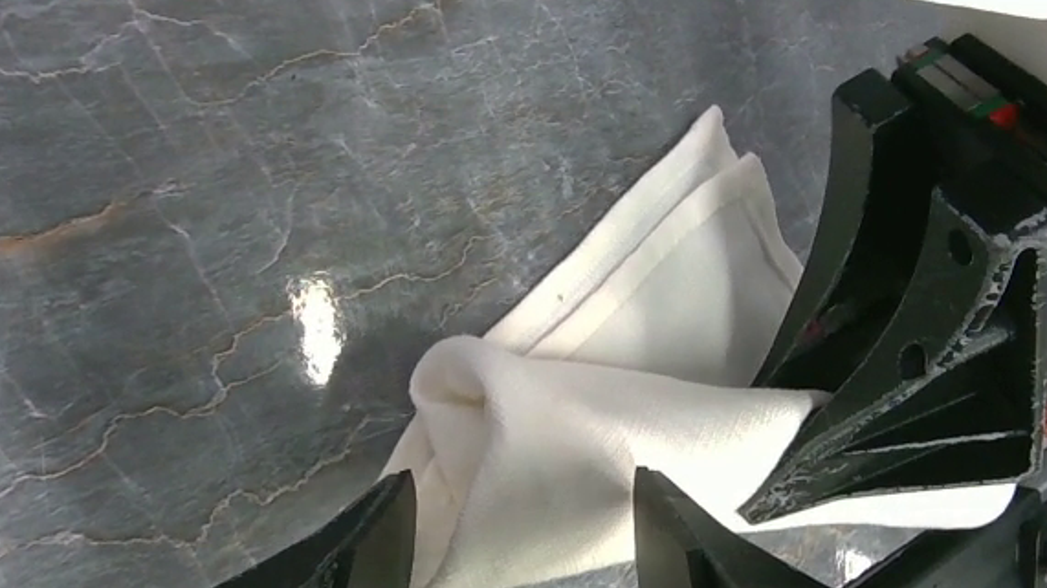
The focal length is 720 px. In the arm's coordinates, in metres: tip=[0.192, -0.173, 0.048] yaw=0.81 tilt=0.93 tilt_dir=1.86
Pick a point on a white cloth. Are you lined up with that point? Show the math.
White cloth: at (673, 334)
Going straight down, the gripper lands at: (485, 476)
Gap right in the image ≈ 0.083 m
Gap up in the image ≈ 0.030 m
Image right, in the arm's axes = (cos(yaw), sin(yaw)) = (cos(0.81), sin(0.81)) = (0.689, 0.724)
Image up, in the arm's axes = (-sin(yaw), cos(yaw)) = (-0.724, 0.689)
Move = gap right × image right + gap up × image up = 0.083 × (0.689, 0.724) + 0.030 × (-0.724, 0.689) = (0.035, 0.081) m
Target = tip + move = (0.192, -0.173) + (0.035, 0.081) = (0.227, -0.092) m
Distance to move = √(0.035² + 0.081²) = 0.088 m
Lined up (within 0.02 m)? 0.088 ≥ 0.02, so no
